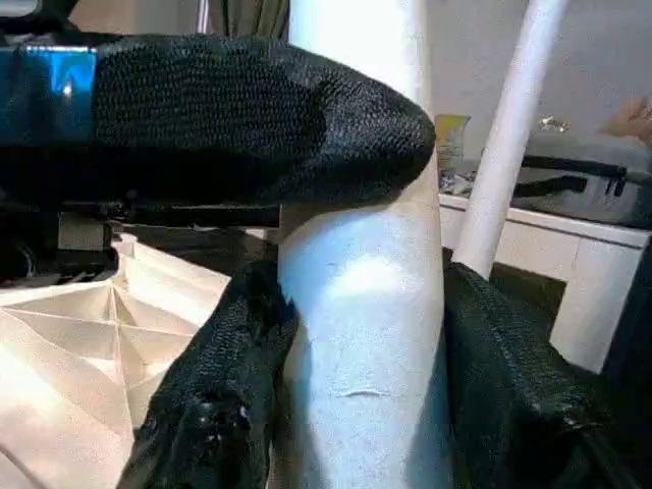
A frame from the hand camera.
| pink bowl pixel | no pink bowl visible |
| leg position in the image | (368, 326) |
